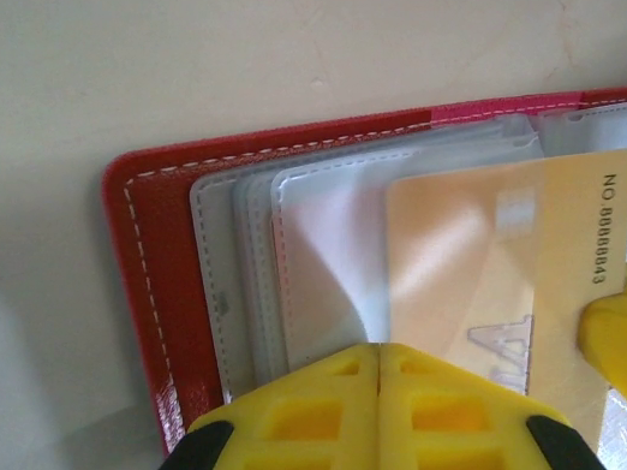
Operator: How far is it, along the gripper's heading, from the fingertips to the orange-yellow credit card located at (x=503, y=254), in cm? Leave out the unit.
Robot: 0.8
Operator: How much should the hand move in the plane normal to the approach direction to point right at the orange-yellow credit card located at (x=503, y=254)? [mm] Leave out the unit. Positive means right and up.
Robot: 24, 22
